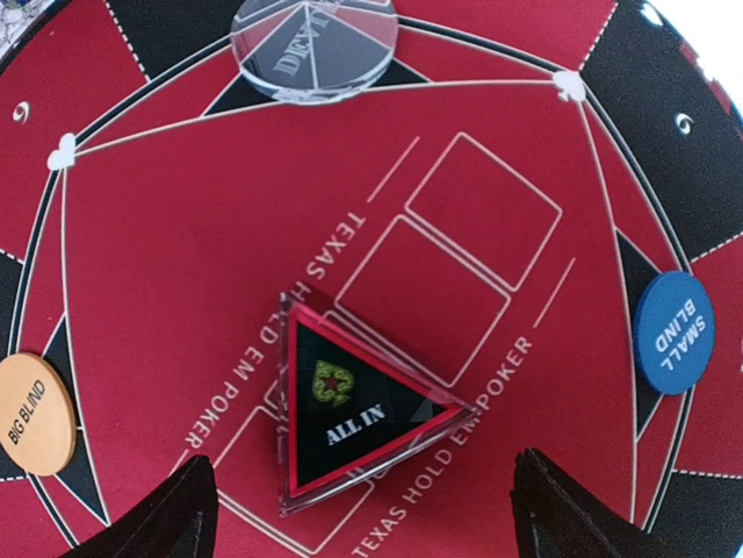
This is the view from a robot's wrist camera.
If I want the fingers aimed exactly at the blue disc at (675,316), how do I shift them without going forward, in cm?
right 12.1 centimetres / up 2.0 centimetres
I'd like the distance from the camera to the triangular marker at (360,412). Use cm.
11.5 centimetres
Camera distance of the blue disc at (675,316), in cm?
12.3 centimetres
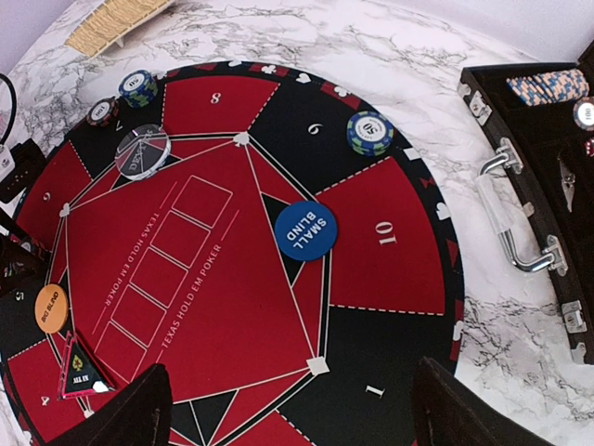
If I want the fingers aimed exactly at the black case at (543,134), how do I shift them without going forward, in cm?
right 25.2 centimetres / up 5.9 centimetres
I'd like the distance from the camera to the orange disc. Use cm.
24.4 centimetres
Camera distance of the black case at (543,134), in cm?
24.1 centimetres
